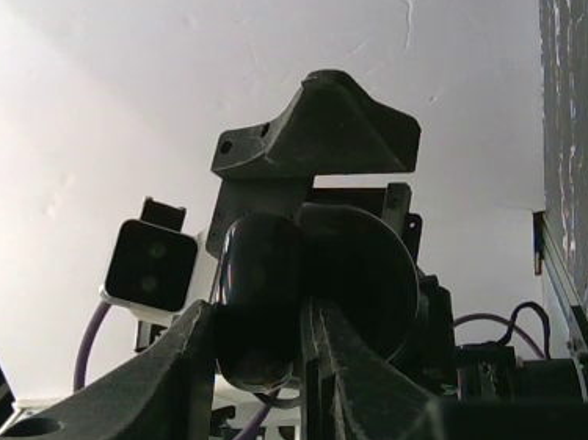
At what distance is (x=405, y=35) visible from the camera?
0.740m

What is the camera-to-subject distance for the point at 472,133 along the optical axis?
0.772 m

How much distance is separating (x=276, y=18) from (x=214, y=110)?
14.7 cm

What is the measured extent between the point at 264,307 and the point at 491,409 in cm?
10.5

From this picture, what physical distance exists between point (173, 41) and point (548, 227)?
1.729 feet

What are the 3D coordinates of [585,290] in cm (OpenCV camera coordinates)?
(27.2, 6.6, 57.1)

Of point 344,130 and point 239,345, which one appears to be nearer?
point 239,345

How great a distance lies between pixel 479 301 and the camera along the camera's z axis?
2.852 feet

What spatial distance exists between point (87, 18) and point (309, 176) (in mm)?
636

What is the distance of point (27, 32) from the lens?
82.5 centimetres

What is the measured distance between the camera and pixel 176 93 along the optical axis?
82.3 centimetres

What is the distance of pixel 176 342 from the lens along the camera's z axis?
11.1 centimetres

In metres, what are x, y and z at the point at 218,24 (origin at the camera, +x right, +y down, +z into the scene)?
(-0.094, -0.244, 0.776)

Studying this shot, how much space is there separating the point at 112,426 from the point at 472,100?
74.4cm

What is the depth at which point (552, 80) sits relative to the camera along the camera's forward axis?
638 millimetres

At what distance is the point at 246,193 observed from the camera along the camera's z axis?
0.983 feet

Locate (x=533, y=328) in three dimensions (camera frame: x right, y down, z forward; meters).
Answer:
(0.336, 0.152, 0.857)

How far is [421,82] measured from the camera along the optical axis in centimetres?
75.9

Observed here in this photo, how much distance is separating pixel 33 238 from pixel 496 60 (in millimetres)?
722

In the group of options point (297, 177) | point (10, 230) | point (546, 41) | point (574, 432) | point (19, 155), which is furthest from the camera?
point (10, 230)

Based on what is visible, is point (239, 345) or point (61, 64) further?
point (61, 64)

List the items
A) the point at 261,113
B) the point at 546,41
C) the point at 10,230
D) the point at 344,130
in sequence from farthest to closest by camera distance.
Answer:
the point at 10,230, the point at 261,113, the point at 546,41, the point at 344,130

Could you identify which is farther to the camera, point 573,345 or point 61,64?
point 61,64
